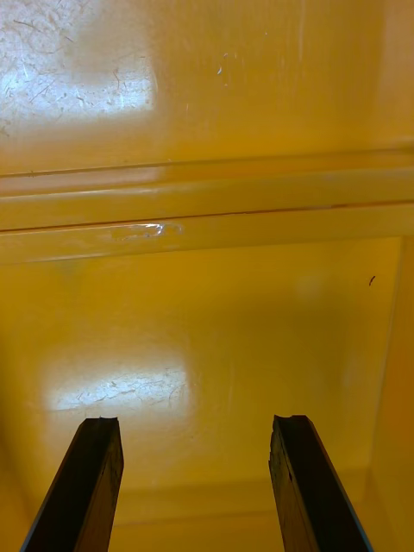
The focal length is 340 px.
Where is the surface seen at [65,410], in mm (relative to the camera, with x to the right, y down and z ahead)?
(-103, 110, 259)

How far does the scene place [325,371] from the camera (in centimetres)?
25.6

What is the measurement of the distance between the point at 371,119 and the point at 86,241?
17.6cm

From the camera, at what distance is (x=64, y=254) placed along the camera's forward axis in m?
0.153

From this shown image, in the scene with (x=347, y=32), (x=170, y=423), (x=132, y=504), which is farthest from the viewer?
(x=132, y=504)

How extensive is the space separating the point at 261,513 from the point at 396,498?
114 millimetres

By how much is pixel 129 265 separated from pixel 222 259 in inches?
2.40

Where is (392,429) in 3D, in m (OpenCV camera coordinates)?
(0.149, 0.125, 0.259)

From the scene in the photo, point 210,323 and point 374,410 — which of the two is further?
point 374,410

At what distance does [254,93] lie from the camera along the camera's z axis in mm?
191

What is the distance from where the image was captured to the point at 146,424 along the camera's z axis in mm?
266

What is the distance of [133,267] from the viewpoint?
0.222m

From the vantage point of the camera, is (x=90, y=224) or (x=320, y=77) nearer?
(x=90, y=224)

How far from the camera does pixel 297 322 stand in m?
0.241

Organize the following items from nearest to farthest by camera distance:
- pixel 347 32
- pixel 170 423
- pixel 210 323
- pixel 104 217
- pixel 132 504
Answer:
pixel 104 217 < pixel 347 32 < pixel 210 323 < pixel 170 423 < pixel 132 504

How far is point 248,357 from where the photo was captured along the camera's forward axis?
0.249 meters

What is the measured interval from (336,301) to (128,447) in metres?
0.200

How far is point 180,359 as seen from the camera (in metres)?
0.247

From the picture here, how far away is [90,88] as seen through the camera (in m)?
0.187

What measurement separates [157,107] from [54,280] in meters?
0.127

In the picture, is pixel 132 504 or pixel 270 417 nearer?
pixel 270 417

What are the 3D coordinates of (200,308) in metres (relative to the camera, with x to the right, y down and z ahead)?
(0.001, 0.028, 0.234)

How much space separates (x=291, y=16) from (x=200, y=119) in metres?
0.071
